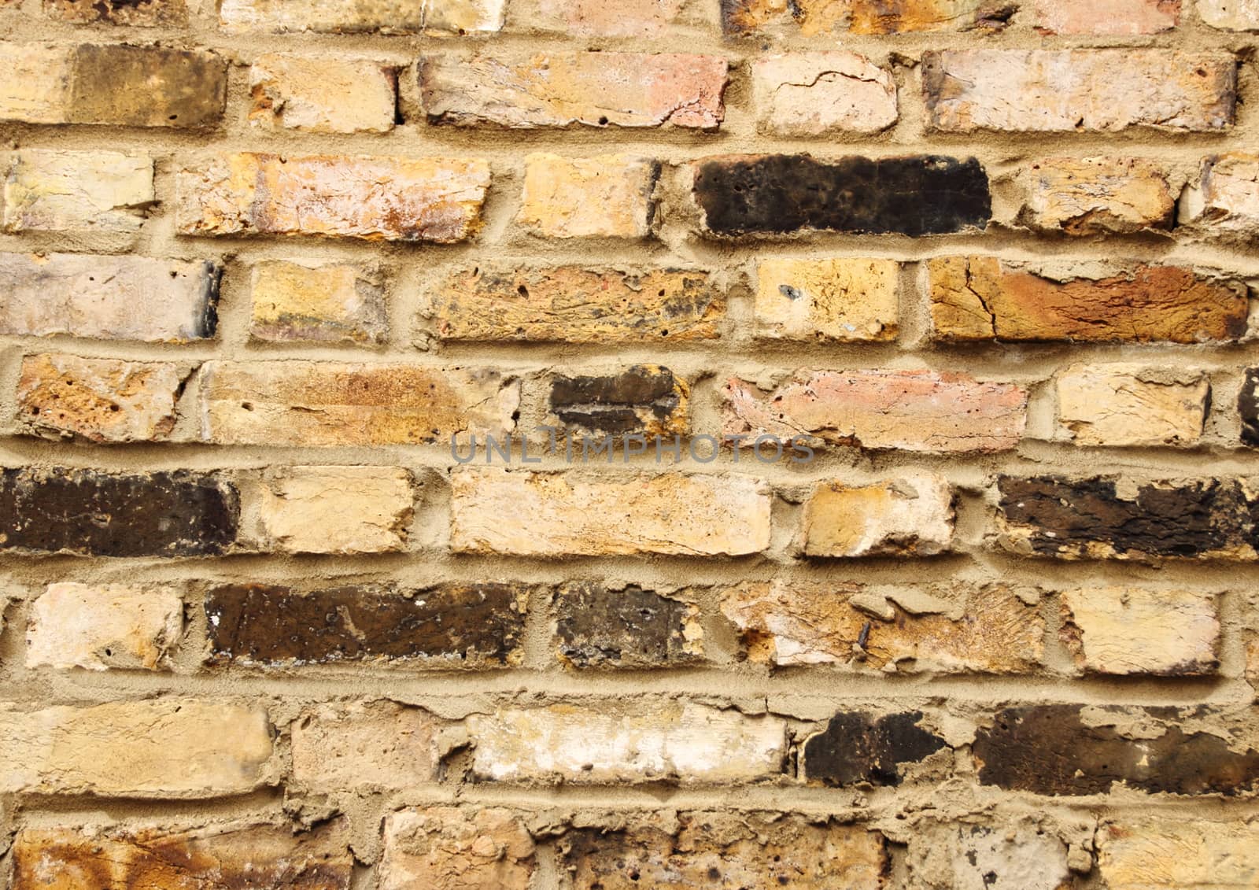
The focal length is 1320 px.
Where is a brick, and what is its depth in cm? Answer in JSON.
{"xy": [607, 515], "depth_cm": 91.1}
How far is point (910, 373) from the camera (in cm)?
92.0
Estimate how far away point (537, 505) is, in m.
0.91
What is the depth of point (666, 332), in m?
0.92
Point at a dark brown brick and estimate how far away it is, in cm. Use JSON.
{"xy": [367, 625], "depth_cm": 90.9}
